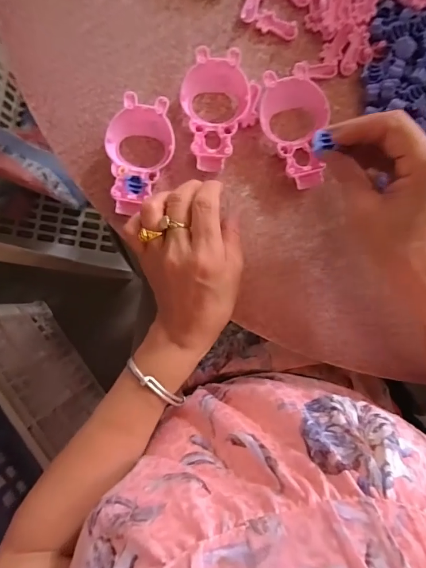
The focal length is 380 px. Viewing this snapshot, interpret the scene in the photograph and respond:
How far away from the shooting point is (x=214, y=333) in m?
0.311

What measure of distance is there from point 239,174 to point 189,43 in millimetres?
134

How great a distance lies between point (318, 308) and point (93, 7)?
14.08 inches

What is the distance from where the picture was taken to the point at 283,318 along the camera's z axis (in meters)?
0.356

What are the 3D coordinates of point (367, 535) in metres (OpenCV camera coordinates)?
(0.074, 0.121, 0.183)

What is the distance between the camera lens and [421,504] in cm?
19.5

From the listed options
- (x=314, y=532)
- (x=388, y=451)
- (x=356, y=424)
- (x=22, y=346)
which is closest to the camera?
(x=314, y=532)

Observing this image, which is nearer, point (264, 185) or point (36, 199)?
point (264, 185)

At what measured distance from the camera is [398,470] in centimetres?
21.6

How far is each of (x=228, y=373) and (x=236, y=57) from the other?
0.295 m

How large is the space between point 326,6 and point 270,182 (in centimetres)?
16.5

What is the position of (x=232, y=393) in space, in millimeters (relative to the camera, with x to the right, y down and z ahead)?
(17, 93, 320)

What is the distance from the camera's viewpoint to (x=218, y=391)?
0.331 m

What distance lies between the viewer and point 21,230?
110.3cm

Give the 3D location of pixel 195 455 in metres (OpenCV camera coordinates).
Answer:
(-0.013, 0.132, 0.292)

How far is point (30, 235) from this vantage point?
110.8 cm

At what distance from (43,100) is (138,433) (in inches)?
12.58

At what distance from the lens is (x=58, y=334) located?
1.099 metres

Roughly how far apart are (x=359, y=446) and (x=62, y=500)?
237 mm

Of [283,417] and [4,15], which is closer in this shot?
[283,417]

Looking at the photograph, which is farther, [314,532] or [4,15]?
[4,15]

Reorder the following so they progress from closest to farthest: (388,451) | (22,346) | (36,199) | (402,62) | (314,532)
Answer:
(314,532)
(388,451)
(402,62)
(22,346)
(36,199)

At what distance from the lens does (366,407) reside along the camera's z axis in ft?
0.867
